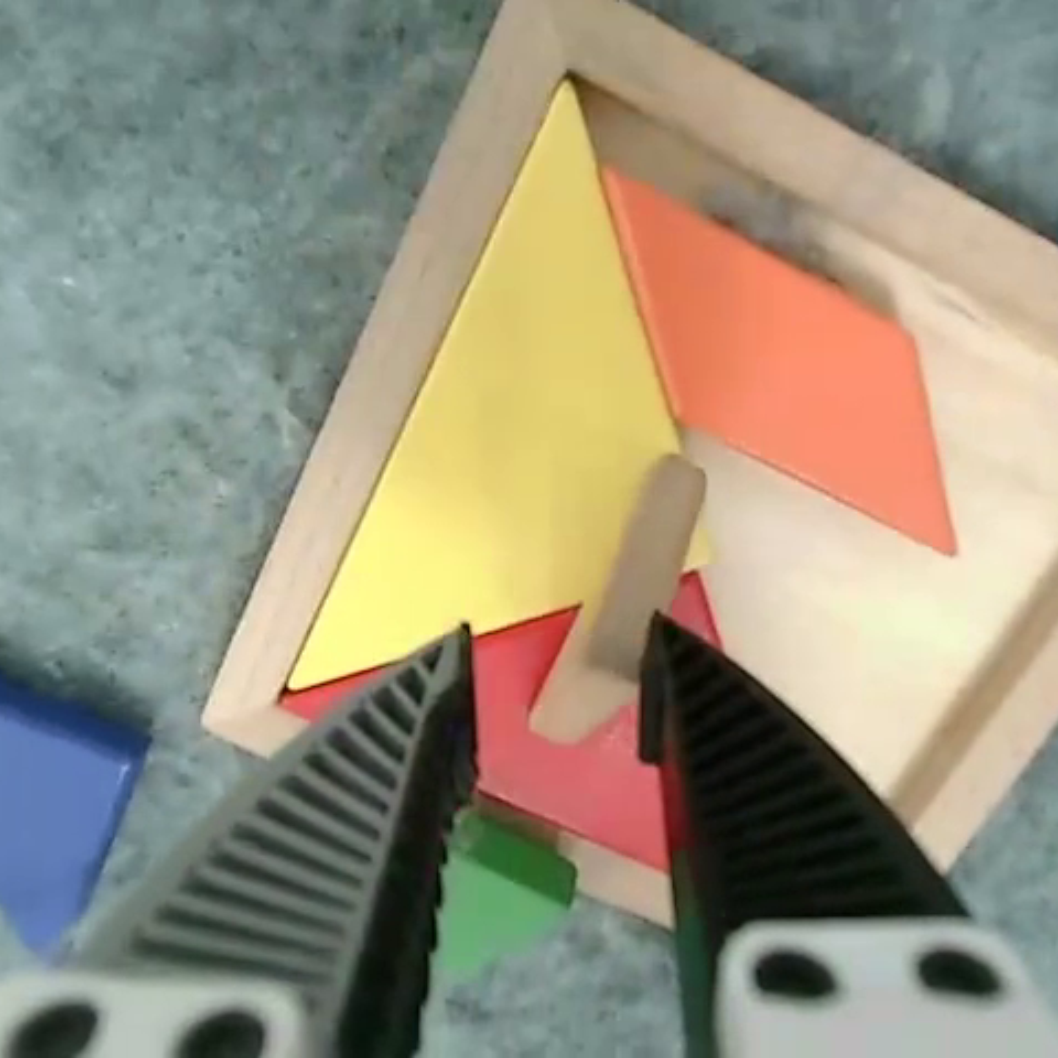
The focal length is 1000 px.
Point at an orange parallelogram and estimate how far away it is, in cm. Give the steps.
Location: (781, 389)
Opposite edges: (734, 448), (823, 280)
Size in pixels = √((823 - 734)² + (448 - 280)²) = 190 px
Real size ≈ 2.3 cm
Depth = focal length × real size / size in pixels = 1000 × 2.3 / 190 = 12.1 cm
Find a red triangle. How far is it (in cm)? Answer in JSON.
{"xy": [607, 783], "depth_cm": 14.7}
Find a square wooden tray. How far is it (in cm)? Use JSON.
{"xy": [391, 355], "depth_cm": 12.7}
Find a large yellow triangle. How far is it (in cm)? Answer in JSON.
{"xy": [508, 419], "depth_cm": 12.7}
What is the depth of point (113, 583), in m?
0.14
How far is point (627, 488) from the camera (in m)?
0.13
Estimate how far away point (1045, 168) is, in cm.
12.6
